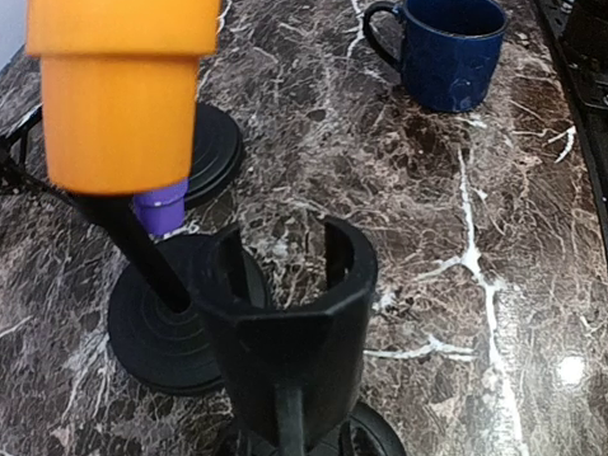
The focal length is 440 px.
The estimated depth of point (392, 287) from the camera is 280mm.
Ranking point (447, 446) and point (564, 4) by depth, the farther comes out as point (564, 4).
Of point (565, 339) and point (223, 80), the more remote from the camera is point (223, 80).
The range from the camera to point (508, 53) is 405mm.
